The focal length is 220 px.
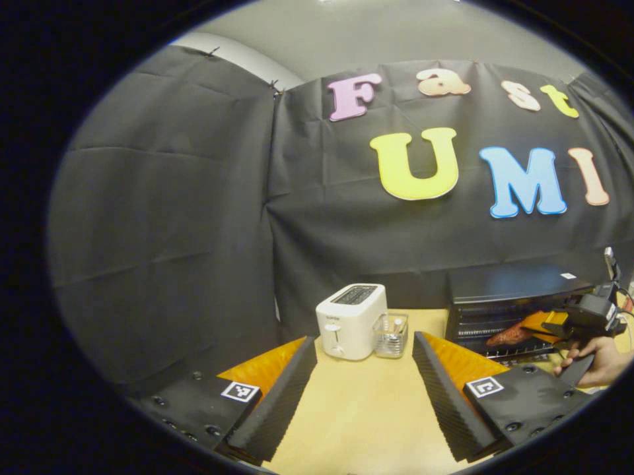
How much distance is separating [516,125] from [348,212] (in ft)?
2.950

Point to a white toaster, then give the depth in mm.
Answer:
(351, 319), 457 mm

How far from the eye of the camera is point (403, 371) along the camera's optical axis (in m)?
0.388

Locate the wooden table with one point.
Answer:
(357, 409)

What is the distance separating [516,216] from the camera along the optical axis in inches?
20.19

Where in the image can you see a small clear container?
(390, 335)

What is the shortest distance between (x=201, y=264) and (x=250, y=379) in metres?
0.678

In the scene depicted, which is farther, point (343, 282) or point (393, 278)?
point (343, 282)

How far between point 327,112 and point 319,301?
106.5 cm

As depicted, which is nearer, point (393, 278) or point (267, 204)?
point (393, 278)

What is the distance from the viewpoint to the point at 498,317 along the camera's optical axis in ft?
0.949

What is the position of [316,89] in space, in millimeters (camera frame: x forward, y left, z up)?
(922, 58, 947)

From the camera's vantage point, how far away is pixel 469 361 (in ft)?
0.246

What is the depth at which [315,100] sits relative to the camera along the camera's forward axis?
92.2 cm

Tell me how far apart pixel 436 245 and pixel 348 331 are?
1.590ft

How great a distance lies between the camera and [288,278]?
97.3cm

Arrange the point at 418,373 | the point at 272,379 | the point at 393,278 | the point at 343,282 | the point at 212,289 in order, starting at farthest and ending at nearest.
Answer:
the point at 343,282
the point at 393,278
the point at 212,289
the point at 418,373
the point at 272,379

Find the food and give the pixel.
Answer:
[509, 335]

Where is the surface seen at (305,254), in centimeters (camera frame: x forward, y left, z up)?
(93.2, 5.3, -8.4)

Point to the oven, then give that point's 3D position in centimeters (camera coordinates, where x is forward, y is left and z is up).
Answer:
(509, 297), at (26.5, -36.4, -13.5)

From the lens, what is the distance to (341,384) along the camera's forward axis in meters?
0.388

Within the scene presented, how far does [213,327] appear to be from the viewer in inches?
25.53
